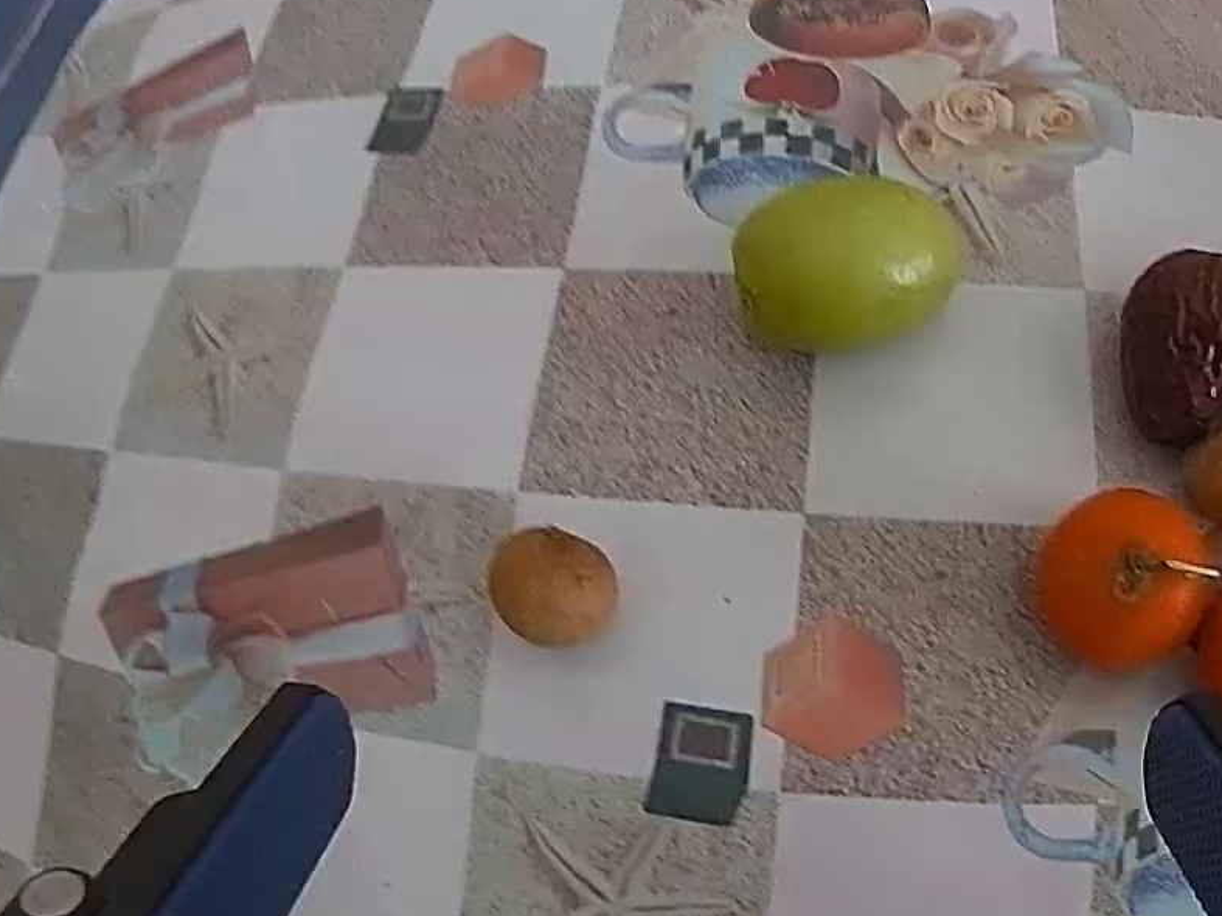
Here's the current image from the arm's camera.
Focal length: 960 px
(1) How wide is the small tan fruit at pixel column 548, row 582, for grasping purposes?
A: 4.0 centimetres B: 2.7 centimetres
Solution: B: 2.7 centimetres
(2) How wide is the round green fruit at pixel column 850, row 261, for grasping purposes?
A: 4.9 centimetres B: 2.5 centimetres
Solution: A: 4.9 centimetres
